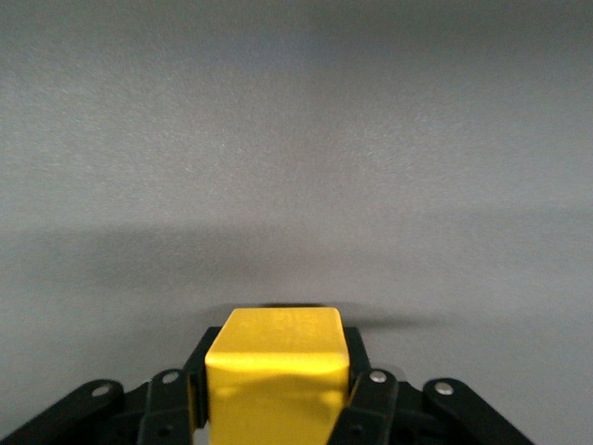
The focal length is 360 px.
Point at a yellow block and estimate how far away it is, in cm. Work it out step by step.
Location: (277, 370)
Edges: (206, 375), (349, 375)
Size in the image = 349 - 206 = 143 px
True size ~ 4.7 cm
Distance = focal length * true size / size in the image = 360 * 4.7 / 143 = 11.8 cm
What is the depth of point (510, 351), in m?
0.18
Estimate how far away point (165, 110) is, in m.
0.17
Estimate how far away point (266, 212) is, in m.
0.17
